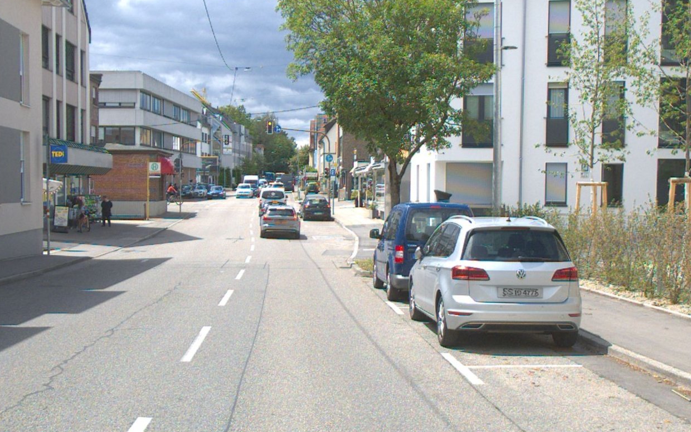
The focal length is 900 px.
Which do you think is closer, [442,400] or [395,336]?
[442,400]

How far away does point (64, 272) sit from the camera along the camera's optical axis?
2377 cm

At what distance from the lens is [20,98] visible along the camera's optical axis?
27057 mm

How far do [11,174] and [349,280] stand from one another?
11.3 m

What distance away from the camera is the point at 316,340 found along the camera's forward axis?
11.7 m

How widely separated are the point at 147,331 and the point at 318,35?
12.9 metres

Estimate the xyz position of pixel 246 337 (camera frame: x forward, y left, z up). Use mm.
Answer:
(11803, 1309, -1527)

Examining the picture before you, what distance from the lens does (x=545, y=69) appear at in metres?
34.9

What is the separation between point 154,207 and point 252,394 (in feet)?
173

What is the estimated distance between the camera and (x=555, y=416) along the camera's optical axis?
754 cm

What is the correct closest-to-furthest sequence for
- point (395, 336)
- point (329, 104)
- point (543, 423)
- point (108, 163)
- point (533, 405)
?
point (543, 423), point (533, 405), point (395, 336), point (329, 104), point (108, 163)

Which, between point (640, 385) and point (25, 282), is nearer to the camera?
point (640, 385)

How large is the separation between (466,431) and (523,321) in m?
4.15

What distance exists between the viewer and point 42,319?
43.5ft

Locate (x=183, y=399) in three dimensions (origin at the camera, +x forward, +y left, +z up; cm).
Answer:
(772, 140, -152)

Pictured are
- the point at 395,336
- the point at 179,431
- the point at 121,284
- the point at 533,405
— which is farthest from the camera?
the point at 121,284

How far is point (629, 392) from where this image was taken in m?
8.67

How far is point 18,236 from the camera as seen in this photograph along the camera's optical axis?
88.0ft

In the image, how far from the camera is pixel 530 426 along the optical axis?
7.07m

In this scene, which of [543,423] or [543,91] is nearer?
[543,423]

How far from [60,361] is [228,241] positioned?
28665 millimetres

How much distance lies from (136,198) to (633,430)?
5482 cm

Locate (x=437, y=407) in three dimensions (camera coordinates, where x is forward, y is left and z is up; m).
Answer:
(7.77, -0.80, -1.57)
